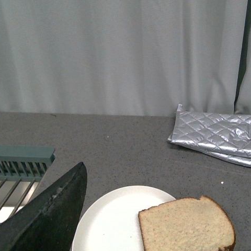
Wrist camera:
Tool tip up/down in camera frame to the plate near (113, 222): down
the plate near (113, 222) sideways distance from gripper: 7.5 cm to the left
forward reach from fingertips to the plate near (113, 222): 14.3 cm
